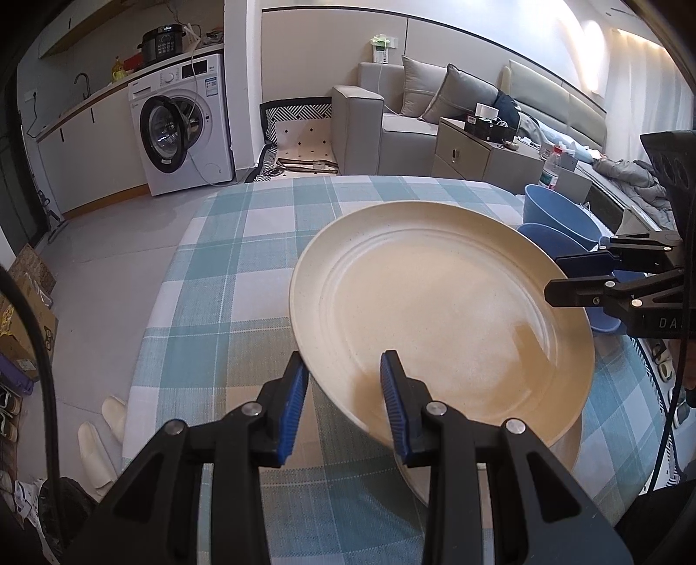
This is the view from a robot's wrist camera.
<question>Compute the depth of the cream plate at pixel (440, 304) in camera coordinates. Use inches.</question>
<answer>6.6 inches.</answer>
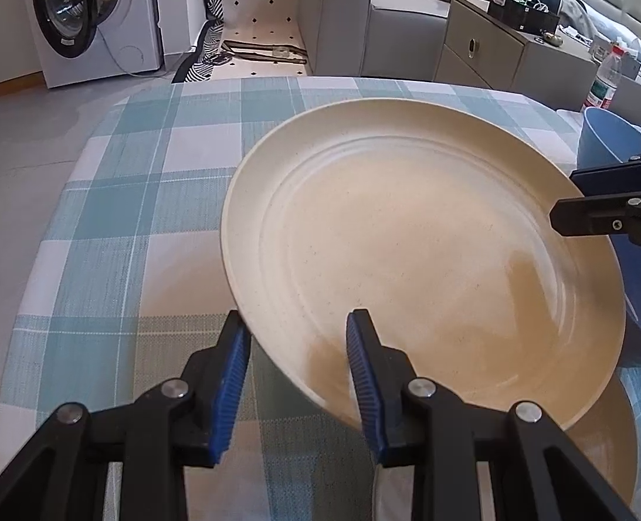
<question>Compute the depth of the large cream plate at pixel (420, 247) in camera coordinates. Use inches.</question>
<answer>6.8 inches.</answer>
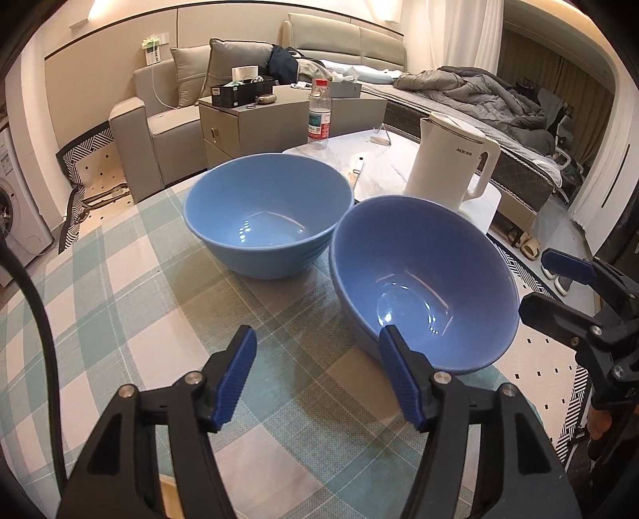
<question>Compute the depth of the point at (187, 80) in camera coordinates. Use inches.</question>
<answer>41.3 inches.</answer>
